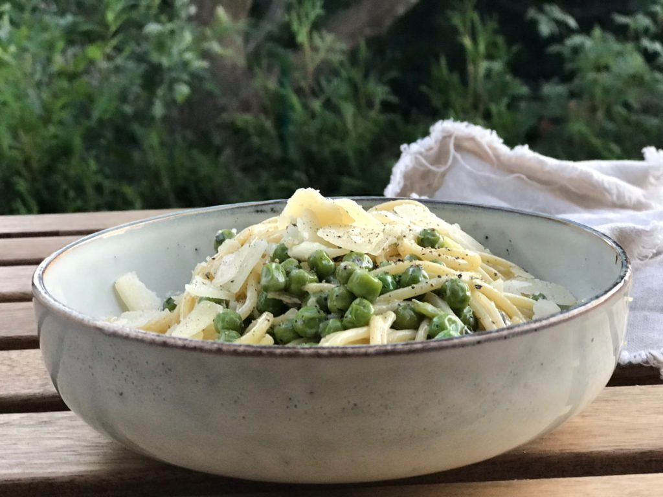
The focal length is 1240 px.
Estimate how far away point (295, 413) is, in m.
0.373
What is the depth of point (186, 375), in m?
0.379
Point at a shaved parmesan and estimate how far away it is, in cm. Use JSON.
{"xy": [355, 238], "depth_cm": 47.6}
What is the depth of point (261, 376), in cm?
37.1
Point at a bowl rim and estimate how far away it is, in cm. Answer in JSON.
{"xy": [338, 349], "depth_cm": 36.6}
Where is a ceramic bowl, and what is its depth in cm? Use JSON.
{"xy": [325, 384], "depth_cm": 36.9}
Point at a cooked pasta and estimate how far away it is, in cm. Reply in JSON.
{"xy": [342, 281], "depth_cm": 45.0}
